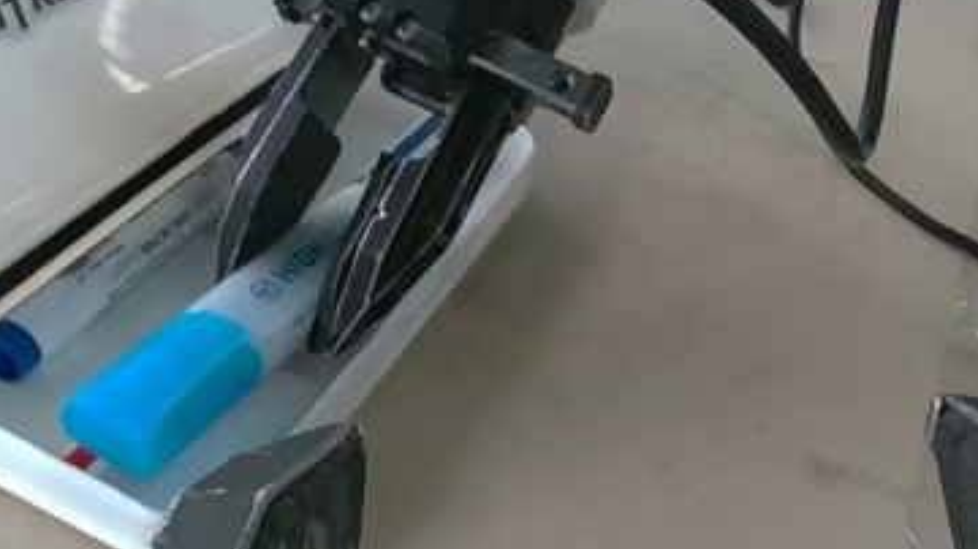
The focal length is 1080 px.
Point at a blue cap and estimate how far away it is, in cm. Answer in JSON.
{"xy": [194, 368], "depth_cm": 24.0}
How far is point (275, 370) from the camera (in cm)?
26.3
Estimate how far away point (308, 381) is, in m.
0.27
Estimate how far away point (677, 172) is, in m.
0.39
